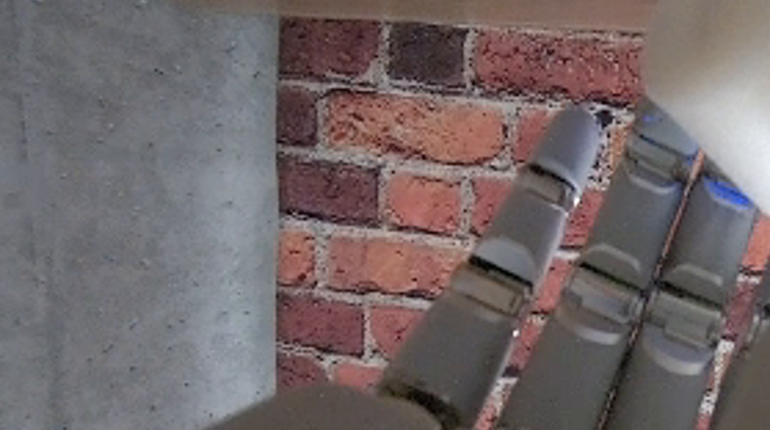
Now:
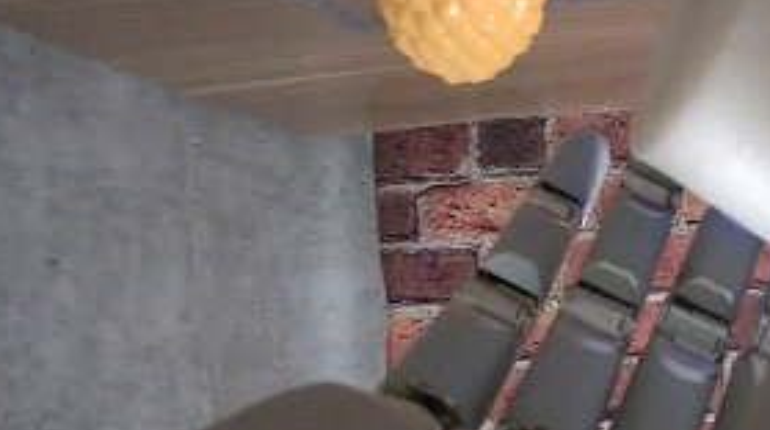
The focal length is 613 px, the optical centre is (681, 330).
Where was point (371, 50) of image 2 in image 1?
out of view
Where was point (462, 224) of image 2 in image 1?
[364, 138]
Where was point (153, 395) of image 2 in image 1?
out of view
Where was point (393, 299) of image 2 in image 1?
[285, 209]
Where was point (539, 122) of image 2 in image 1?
[459, 34]
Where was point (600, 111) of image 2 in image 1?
[527, 32]
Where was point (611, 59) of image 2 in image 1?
out of view
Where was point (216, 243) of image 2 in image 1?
[64, 122]
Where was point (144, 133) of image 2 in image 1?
out of view
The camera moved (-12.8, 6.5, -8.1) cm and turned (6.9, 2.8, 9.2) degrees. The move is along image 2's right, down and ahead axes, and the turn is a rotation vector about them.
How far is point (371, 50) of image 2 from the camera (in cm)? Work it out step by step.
Match in image 1: out of view, so can't triangulate
Estimated depth ≈ 51.2 cm
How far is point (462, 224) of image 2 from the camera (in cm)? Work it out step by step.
Match in image 1: (364, 138)
Lens distortion: small, but non-square pixels can throw off triangulation
Estimated depth ≈ 73.1 cm
